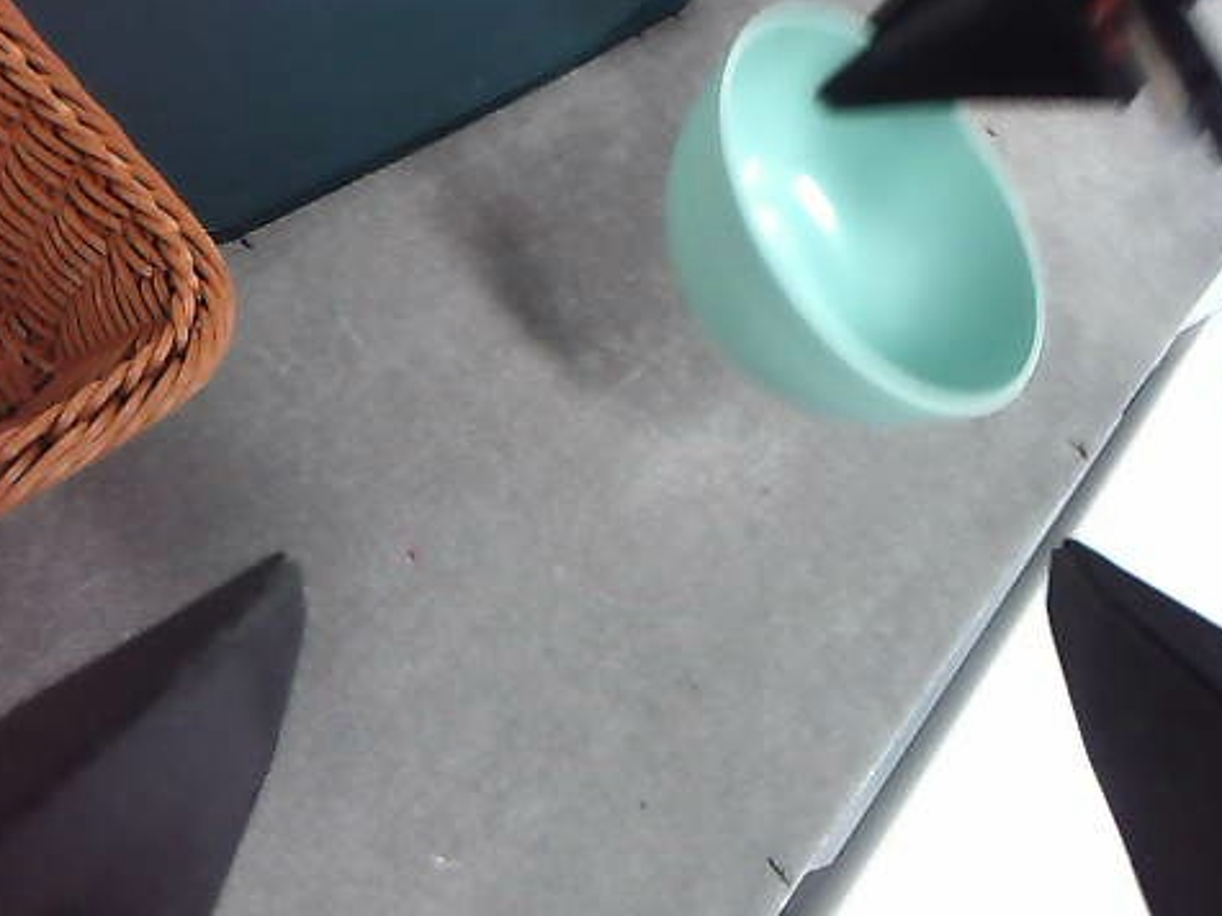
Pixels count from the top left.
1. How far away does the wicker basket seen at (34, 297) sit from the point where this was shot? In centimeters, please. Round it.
About 31cm from the camera.
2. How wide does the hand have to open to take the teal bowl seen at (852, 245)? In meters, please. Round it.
My estimate is 0.12m.
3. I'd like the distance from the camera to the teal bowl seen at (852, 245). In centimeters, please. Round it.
I'd say 39cm.
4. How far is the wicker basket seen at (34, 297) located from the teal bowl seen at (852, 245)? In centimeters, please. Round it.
Close to 24cm.
